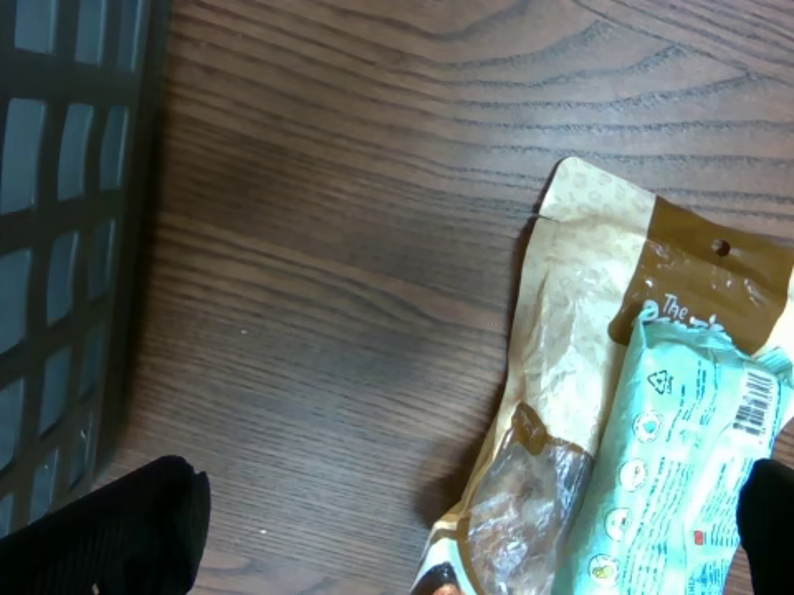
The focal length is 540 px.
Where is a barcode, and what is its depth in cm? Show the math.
Pixel: (756, 404)
Edges: (748, 432), (763, 376)
Apparent size = sqrt((763 - 748)^2 + (432 - 376)^2) = 58 px
Actual size ≈ 2.3 cm
Depth = focal length * actual size / apparent size = 540 * 2.3 / 58 = 21.4 cm
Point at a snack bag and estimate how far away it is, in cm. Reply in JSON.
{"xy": [631, 258], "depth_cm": 21.4}
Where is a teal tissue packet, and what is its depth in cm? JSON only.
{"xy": [702, 397], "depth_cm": 20.5}
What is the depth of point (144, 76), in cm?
17.8
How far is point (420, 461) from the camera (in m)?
0.256
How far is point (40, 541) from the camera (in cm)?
6.3
